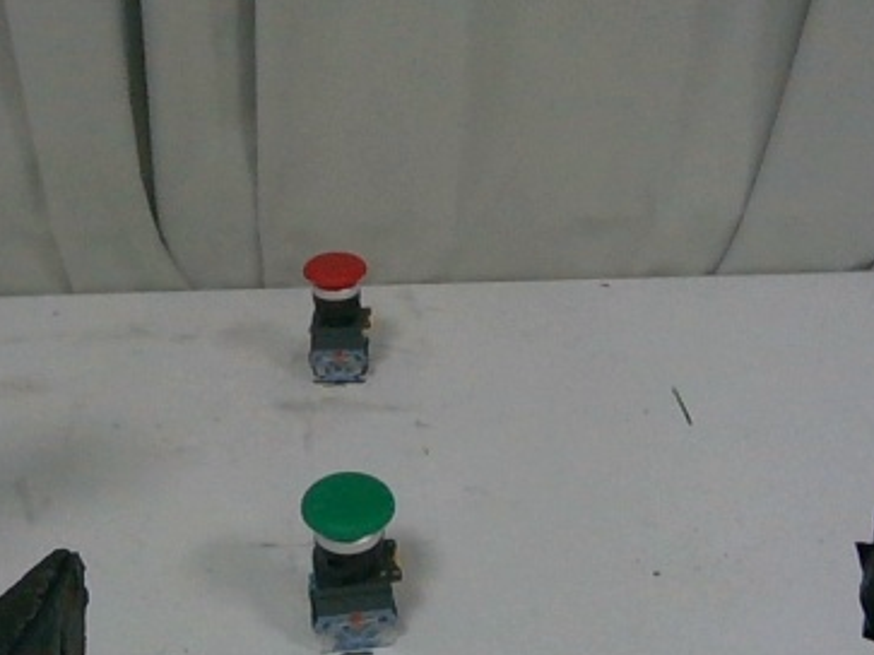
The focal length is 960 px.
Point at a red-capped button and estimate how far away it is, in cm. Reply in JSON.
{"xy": [338, 268], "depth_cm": 57.6}
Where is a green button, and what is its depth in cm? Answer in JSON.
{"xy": [347, 506], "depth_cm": 39.2}
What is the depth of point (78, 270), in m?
0.705
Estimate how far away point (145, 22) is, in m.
0.584
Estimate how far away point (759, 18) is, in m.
0.589
